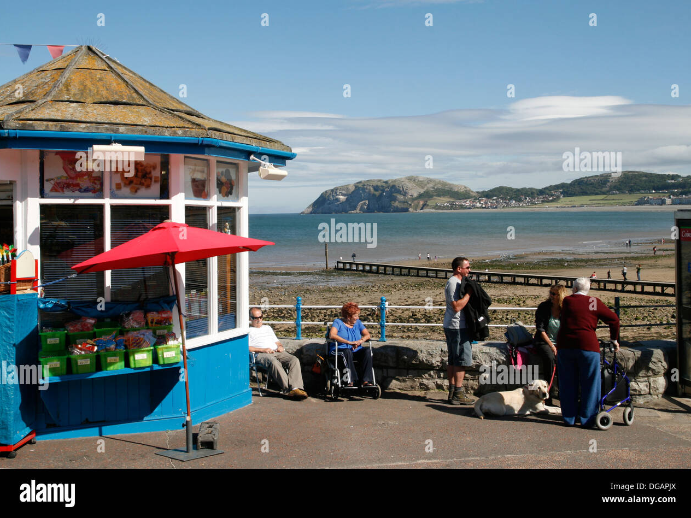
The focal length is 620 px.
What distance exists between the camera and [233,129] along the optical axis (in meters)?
7.80

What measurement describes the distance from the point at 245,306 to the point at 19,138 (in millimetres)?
3184

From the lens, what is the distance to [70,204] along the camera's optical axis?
6.51 meters

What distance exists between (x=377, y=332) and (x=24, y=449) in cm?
1255

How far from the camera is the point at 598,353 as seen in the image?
6678 mm

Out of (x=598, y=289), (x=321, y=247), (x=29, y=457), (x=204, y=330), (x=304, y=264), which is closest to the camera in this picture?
(x=29, y=457)

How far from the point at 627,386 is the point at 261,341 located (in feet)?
14.8

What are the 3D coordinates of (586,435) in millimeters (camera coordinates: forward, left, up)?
(6507, -2515, -1842)

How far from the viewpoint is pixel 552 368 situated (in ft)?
25.3

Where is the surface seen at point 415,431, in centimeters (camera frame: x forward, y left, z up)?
(669, -75, -185)

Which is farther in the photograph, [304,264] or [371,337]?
[304,264]

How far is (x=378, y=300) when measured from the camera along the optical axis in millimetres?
26698

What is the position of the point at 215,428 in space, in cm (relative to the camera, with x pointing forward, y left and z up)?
(621, 130, -168)

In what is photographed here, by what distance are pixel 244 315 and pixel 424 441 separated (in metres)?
2.82

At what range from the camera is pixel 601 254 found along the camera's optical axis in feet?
167

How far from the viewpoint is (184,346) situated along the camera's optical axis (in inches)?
236

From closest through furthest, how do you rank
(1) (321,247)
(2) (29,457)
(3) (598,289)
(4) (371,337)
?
(2) (29,457)
(4) (371,337)
(3) (598,289)
(1) (321,247)

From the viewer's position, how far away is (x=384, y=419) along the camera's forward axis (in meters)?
7.13

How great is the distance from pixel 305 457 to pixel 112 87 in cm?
470

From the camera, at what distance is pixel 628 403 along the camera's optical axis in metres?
7.17

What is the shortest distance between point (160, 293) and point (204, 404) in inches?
53.8

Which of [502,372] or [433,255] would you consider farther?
[433,255]
